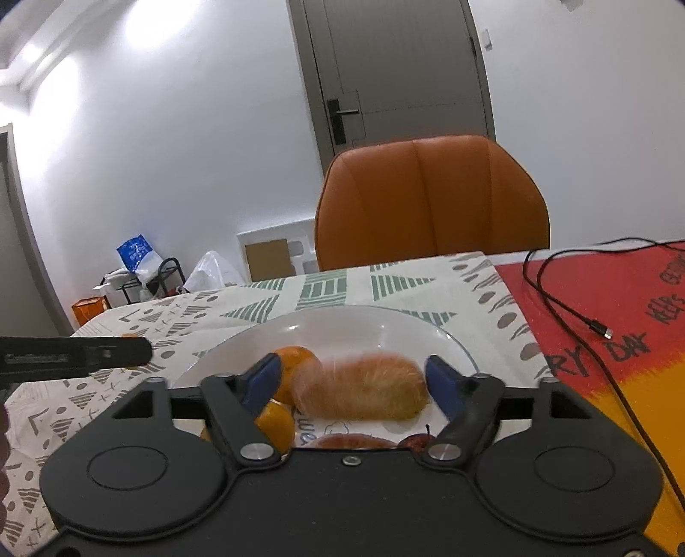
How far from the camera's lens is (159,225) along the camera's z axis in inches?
65.61

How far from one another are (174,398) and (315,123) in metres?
1.561

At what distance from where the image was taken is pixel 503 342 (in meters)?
0.217

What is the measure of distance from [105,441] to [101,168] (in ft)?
7.525

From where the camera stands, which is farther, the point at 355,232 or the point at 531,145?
the point at 531,145

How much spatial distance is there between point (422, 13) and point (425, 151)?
3.838 ft

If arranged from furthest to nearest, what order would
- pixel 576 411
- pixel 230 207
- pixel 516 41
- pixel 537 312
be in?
pixel 230 207, pixel 516 41, pixel 537 312, pixel 576 411

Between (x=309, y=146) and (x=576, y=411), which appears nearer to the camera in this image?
(x=576, y=411)

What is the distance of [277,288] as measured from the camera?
0.411m

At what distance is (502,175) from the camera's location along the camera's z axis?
57.1cm

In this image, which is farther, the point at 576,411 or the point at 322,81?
the point at 322,81

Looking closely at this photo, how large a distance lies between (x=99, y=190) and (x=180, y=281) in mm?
900

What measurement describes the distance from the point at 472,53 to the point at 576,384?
1627 mm

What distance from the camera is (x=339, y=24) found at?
1.178 meters

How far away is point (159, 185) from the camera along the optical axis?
156.4cm

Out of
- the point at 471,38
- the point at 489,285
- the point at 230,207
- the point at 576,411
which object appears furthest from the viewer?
the point at 230,207

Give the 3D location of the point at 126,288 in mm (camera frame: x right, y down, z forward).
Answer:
(-1458, 33, 1699)

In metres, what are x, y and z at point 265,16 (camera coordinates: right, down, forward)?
(-0.440, -1.358, 1.157)

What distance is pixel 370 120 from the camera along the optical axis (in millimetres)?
1387

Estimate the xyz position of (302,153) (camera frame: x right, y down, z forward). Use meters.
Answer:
(-0.243, -0.638, 1.477)

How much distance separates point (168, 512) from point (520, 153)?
4.852 ft

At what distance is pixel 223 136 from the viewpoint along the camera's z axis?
144.8 cm

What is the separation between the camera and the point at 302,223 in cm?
160.7
